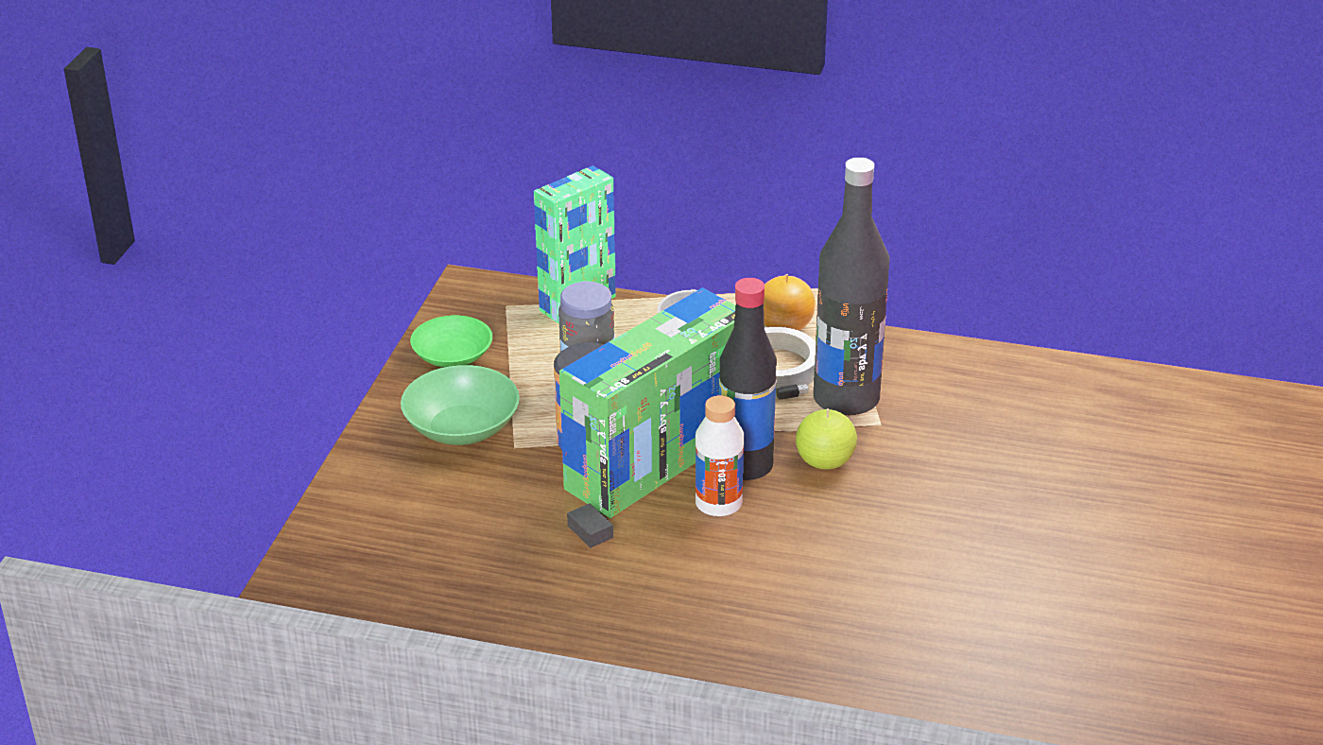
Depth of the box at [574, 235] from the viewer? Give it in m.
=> 2.44 metres.
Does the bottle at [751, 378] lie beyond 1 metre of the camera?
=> Yes.
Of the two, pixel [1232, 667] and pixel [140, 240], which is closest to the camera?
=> Going with pixel [1232, 667].
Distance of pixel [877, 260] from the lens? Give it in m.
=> Its depth is about 2.24 metres.
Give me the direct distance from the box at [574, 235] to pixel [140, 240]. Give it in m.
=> About 2.21 metres, straight-line.
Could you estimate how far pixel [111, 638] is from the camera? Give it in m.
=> The camera is 1.65 metres from pixel [111, 638].
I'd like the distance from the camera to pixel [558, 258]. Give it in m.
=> 2.44 metres, roughly.
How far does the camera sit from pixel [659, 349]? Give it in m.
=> 2.18 metres or so.
